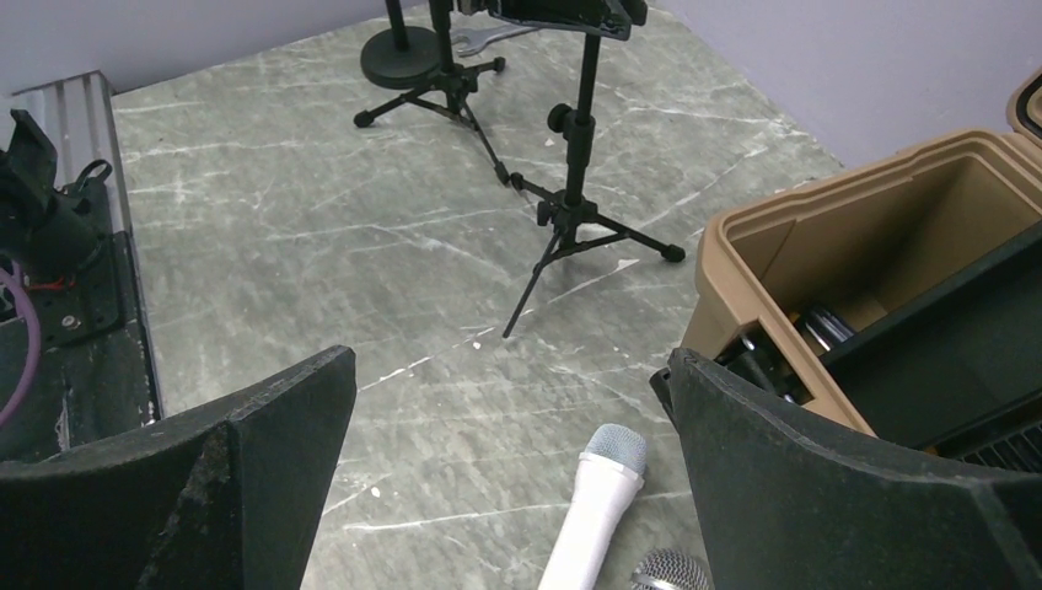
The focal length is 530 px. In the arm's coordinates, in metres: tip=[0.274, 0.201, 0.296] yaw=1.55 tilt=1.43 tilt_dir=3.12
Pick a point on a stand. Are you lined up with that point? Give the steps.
Stand: at (578, 159)
Where the gripper would land if it went straight down: (522, 526)
Error right in the image: about 0.042 m
Error up in the image: about 0.238 m
Image right, in the arm's axes = (cos(yaw), sin(yaw)) = (cos(1.55), sin(1.55)) = (0.021, 1.000)
Image up, in the arm's axes = (-sin(yaw), cos(yaw)) = (-1.000, 0.021)
Move = error right * image right + error up * image up = 0.042 * (0.021, 1.000) + 0.238 * (-1.000, 0.021) = (-0.237, 0.047) m
Target = tip + move = (0.274, 0.201) + (-0.237, 0.047) = (0.037, 0.248) m
Length of the move = sqrt((-0.237)^2 + 0.047^2) = 0.242 m
Lined up (within 0.02 m)? 0.242 >= 0.02, so no
